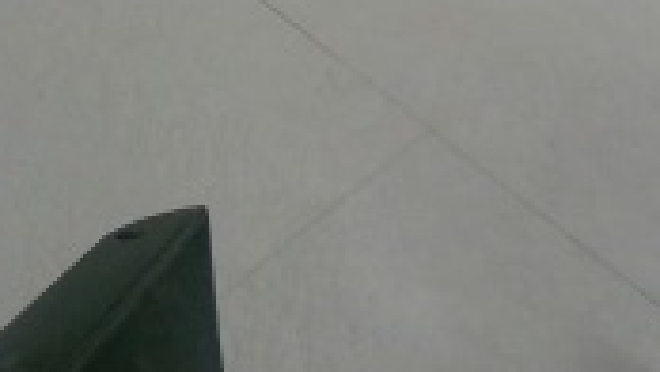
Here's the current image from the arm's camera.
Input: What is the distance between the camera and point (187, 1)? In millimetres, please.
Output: 191
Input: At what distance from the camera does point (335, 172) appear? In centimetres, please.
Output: 15.9
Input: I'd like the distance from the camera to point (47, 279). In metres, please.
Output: 0.154
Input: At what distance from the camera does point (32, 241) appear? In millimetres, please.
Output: 159
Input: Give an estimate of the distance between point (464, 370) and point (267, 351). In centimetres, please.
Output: 3.3
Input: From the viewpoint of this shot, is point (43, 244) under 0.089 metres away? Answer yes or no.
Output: No.
